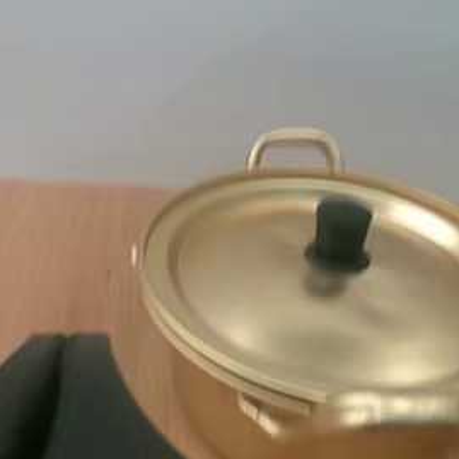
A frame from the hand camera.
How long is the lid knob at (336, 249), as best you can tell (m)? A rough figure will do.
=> 0.03 m
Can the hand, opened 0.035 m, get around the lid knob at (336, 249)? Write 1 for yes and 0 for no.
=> 1
